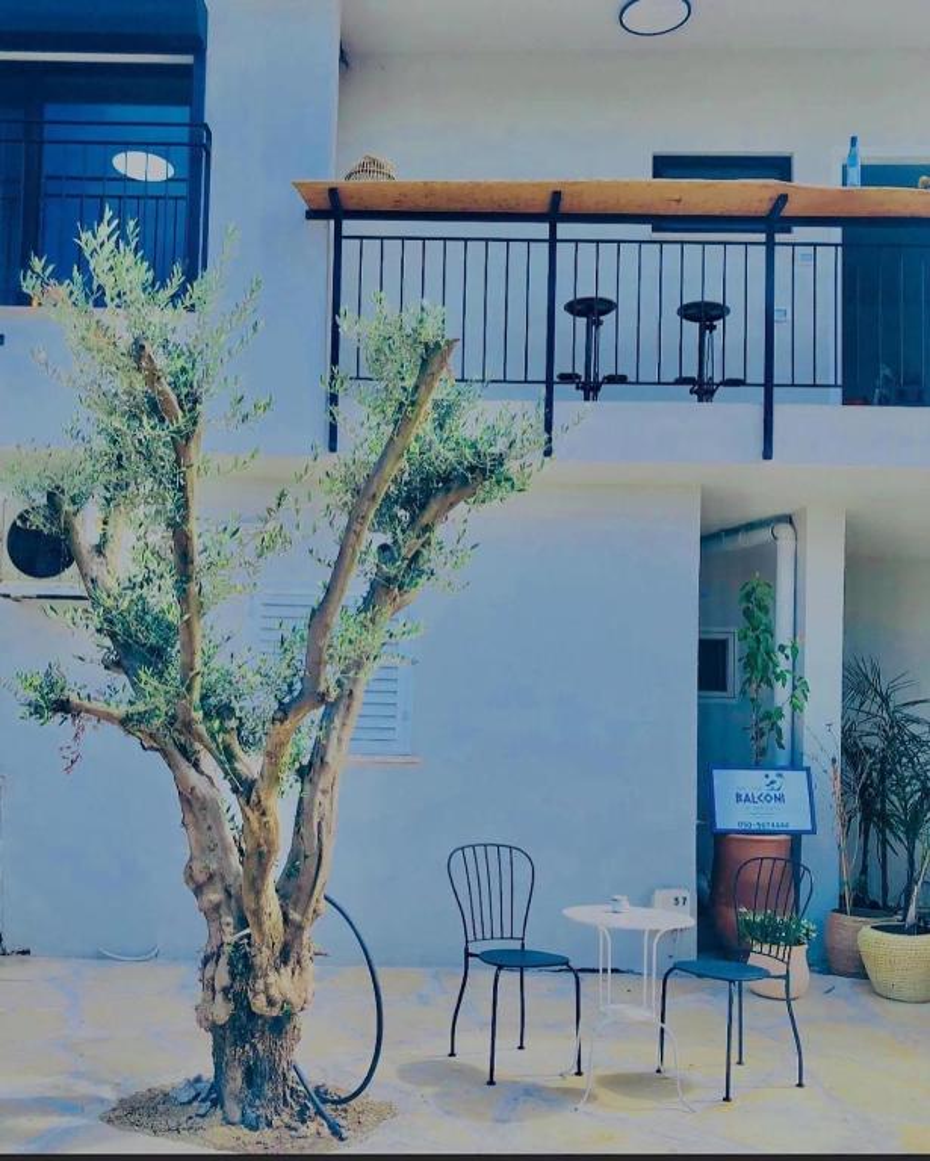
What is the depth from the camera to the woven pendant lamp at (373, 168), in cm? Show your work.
Edges: (344, 175), (396, 175)
Physical size across the view ≈ 30.2 cm
Size in pixels = 396 - 344 = 52 px
Focal length ≈ 1240 px
Distance from the camera = focal length · physical size / size in pixels = 1240 · 30.2 / 52 = 720.2 cm
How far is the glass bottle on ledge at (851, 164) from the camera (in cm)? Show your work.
Edges: (852, 135), (852, 188)
Physical size across the view ≈ 32.9 cm
Size in pixels = 188 - 135 = 53 px
Distance from the camera = focal length · physical size / size in pixels = 1240 · 32.9 / 53 = 769.7 cm
